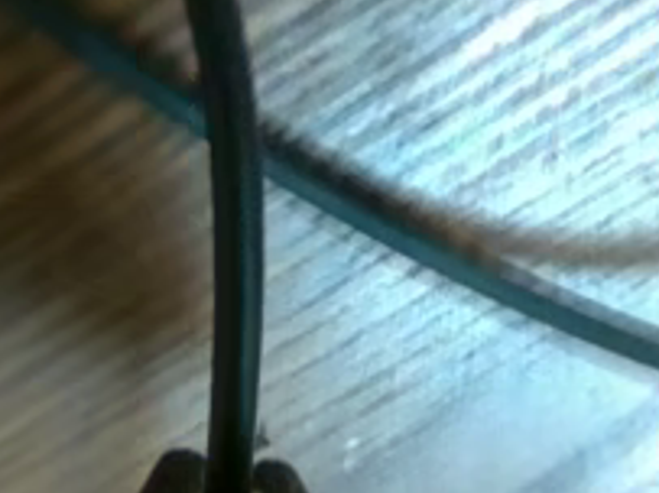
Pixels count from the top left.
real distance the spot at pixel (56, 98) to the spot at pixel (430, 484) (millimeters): 62
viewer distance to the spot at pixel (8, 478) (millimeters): 116
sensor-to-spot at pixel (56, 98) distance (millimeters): 93
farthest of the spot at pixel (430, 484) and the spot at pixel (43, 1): spot at pixel (430, 484)
